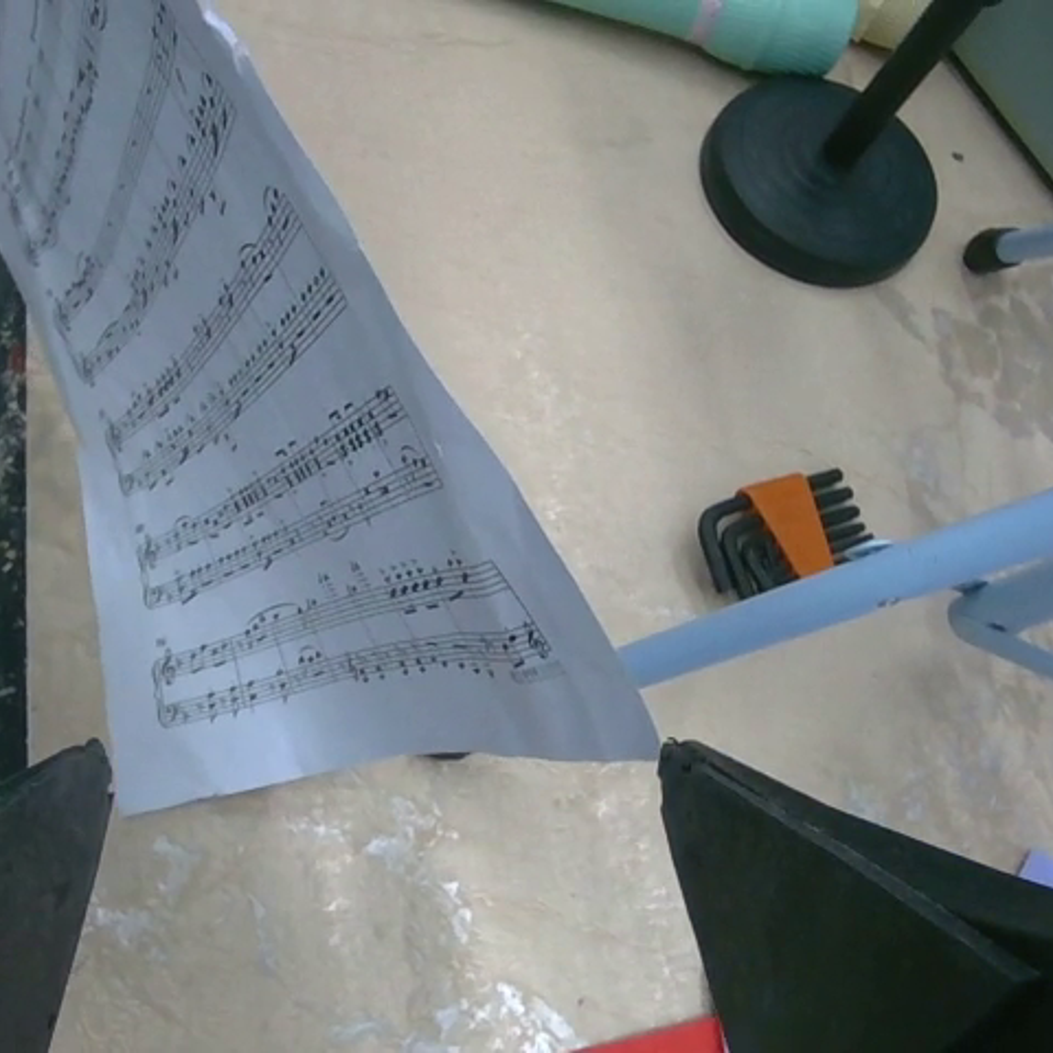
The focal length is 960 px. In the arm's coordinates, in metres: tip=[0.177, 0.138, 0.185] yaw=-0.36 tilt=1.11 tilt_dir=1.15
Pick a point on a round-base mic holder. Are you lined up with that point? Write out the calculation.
Round-base mic holder: pixel (823, 218)
Going straight down, the gripper lands at: (314, 845)
Gap right in the image ~ 0.213 m
Gap up in the image ~ 0.260 m
Image right, in the arm's axes = (cos(yaw), sin(yaw)) = (cos(-0.36), sin(-0.36)) = (0.936, -0.352)
Image up, in the arm's axes = (-sin(yaw), cos(yaw)) = (0.352, 0.936)
Move = gap right * image right + gap up * image up = 0.213 * (0.936, -0.352) + 0.260 * (0.352, 0.936) = (0.291, 0.168) m
Target = tip + move = (0.177, 0.138) + (0.291, 0.168) = (0.468, 0.306) m
Distance to move = sqrt(0.291**2 + 0.168**2) = 0.336 m
Lined up (within 0.02 m)? 0.336 >= 0.02, so no
